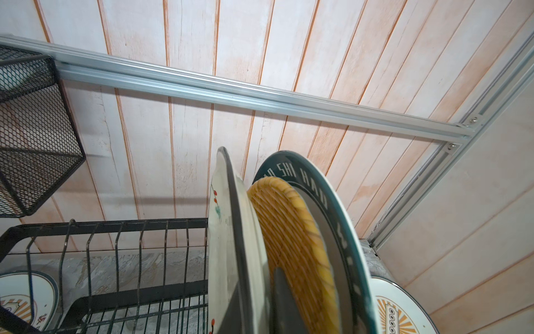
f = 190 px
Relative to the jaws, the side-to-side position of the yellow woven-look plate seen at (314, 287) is 2.7 centimeters right.
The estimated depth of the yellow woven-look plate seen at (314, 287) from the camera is 9.3 centimeters.
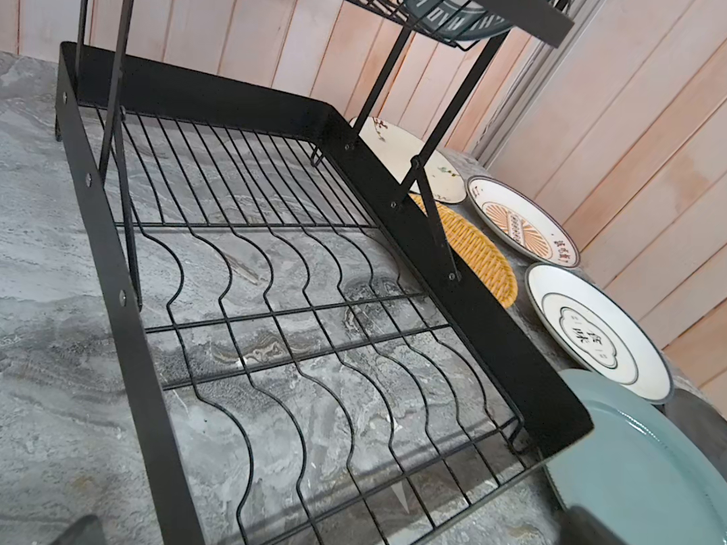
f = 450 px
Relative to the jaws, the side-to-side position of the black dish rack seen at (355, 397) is 2.1 centimeters right.
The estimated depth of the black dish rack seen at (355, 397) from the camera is 33.4 centimeters.
